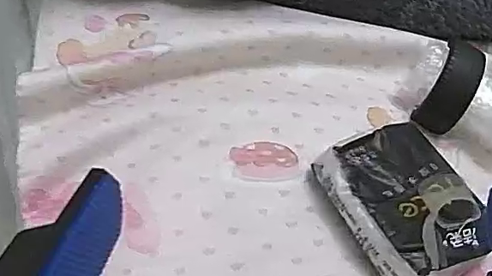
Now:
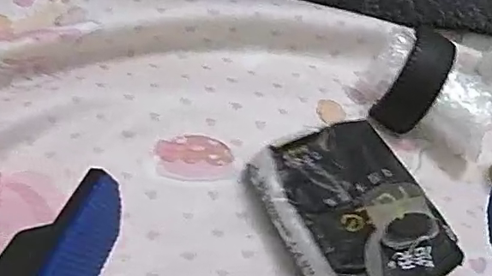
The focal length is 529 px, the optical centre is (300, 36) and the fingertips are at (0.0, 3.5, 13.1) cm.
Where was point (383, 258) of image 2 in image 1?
[438, 238]
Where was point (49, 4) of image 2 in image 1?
[119, 29]
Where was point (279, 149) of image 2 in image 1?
[341, 149]
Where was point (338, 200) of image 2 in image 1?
[394, 191]
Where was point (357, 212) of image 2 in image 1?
[413, 200]
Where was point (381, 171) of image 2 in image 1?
[429, 165]
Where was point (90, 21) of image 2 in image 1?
[161, 44]
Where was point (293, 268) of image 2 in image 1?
[359, 252]
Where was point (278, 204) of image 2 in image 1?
[343, 196]
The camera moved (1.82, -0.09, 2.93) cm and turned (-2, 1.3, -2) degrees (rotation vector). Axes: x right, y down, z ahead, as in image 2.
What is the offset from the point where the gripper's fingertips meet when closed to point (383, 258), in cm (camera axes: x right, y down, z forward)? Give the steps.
In image 1: (438, 238)
Lens distortion: too large to triangulate
Depth ≈ 16.4 cm
Right of the camera ≈ 2.8 cm
Down from the camera ≈ 7.4 cm
From the fingertips = (right, down, depth) − fingertips = (2.8, 7.4, 16.4) − (0.0, 3.5, 13.1) = (2.8, 3.9, 3.3) cm
Between the fingers? no
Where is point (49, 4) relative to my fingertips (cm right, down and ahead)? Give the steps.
In image 1: (119, 29)
Lens distortion: too large to triangulate
Depth ≈ 21.4 cm
Right of the camera ≈ -11.1 cm
Down from the camera ≈ -1.4 cm
From the fingertips = (right, down, depth) − fingertips = (-11.1, -1.4, 21.4) − (0.0, 3.5, 13.1) = (-11.1, -4.9, 8.3) cm
Between the fingers? no
